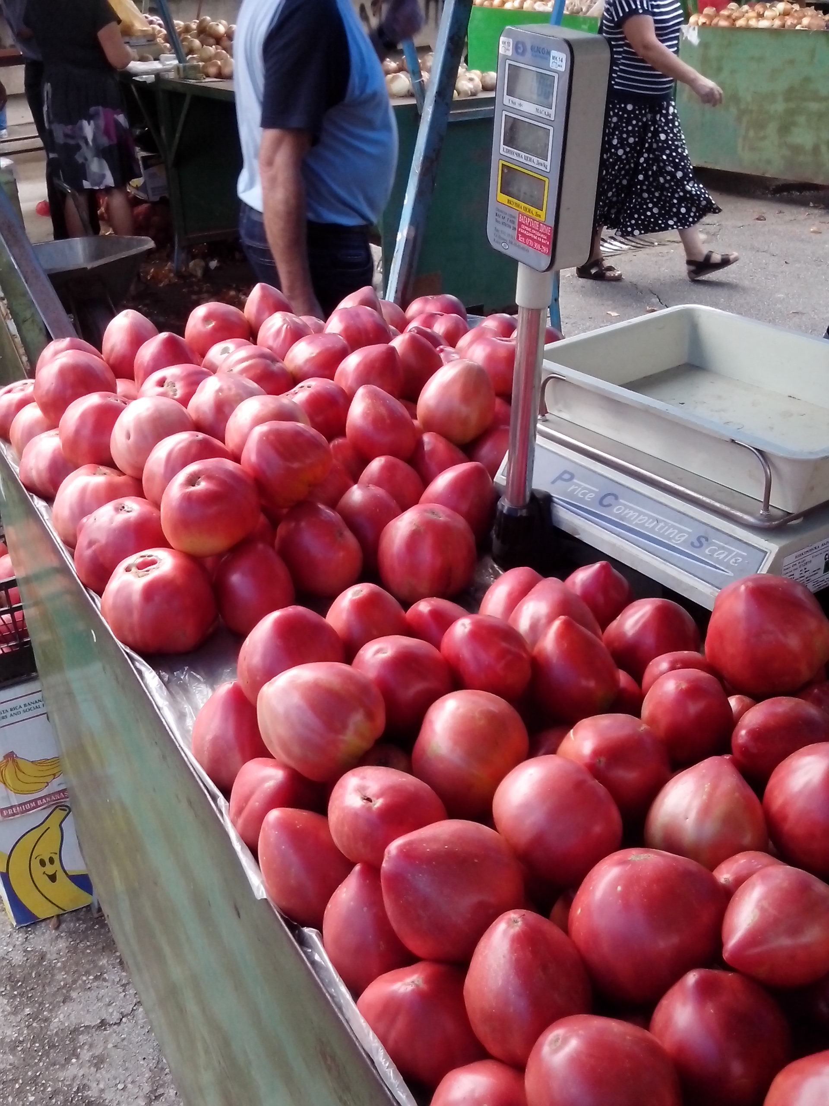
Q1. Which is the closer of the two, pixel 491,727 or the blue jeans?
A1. pixel 491,727

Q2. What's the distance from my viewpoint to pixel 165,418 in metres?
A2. about 2.80 m

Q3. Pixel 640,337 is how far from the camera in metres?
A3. about 2.87 m

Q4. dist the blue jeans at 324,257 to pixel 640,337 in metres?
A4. about 1.50 m

